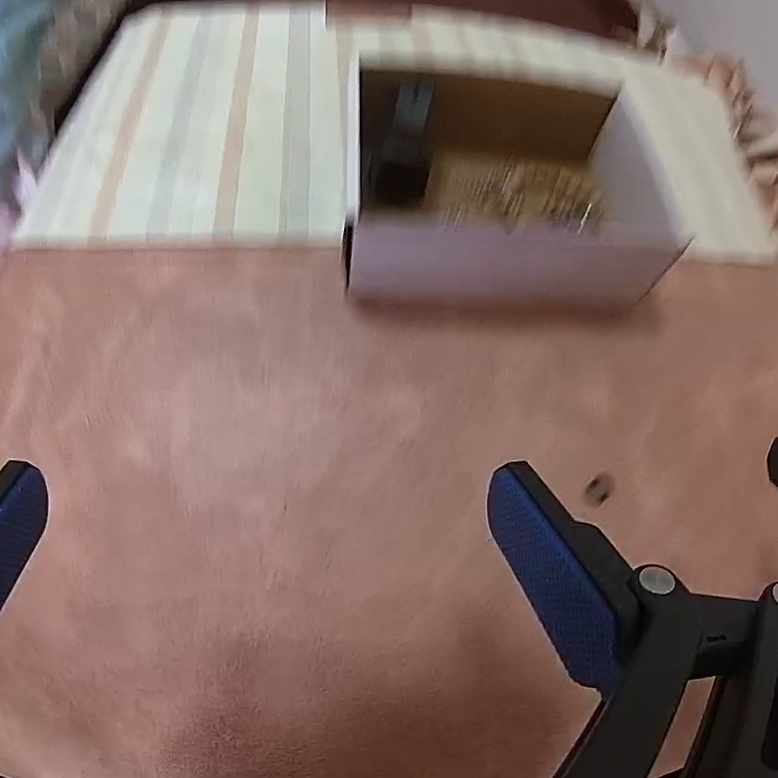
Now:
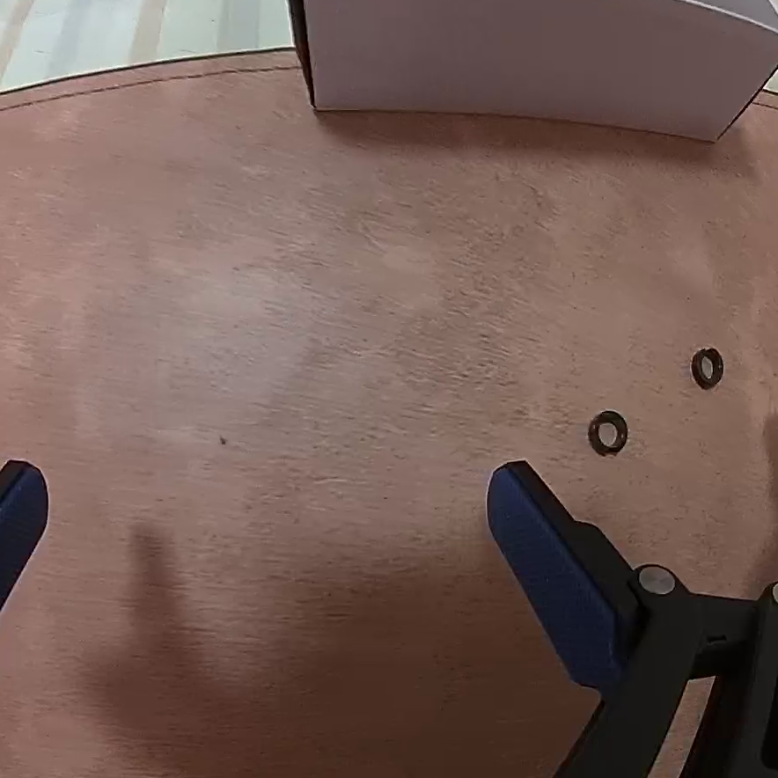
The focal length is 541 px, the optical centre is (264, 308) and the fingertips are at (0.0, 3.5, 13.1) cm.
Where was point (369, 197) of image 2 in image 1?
[380, 358]
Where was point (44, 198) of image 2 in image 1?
[150, 335]
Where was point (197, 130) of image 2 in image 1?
[264, 301]
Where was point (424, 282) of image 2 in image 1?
[413, 416]
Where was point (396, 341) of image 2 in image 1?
[393, 454]
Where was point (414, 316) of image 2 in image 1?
[405, 438]
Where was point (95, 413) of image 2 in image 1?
[194, 492]
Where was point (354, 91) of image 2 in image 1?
[376, 289]
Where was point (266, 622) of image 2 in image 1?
[299, 638]
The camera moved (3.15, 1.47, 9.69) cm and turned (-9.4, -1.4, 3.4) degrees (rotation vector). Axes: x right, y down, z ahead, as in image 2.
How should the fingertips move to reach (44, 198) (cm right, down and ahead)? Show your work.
In image 1: (150, 335)
Lens distortion: too large to triangulate
Estimated depth ≈ 19.8 cm
Right of the camera ≈ -8.7 cm
Down from the camera ≈ -4.3 cm
Offset = (right, down, depth) - fingertips = (-8.7, -4.3, 19.8) - (0.0, 3.5, 13.1) = (-8.7, -7.8, 6.7) cm
Between the fingers? no
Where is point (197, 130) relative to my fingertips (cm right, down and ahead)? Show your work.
In image 1: (264, 301)
Lens distortion: too large to triangulate
Estimated depth ≈ 19.7 cm
Right of the camera ≈ -2.5 cm
Down from the camera ≈ -6.8 cm
Offset = (right, down, depth) - fingertips = (-2.5, -6.8, 19.7) - (0.0, 3.5, 13.1) = (-2.5, -10.3, 6.6) cm
Between the fingers? no
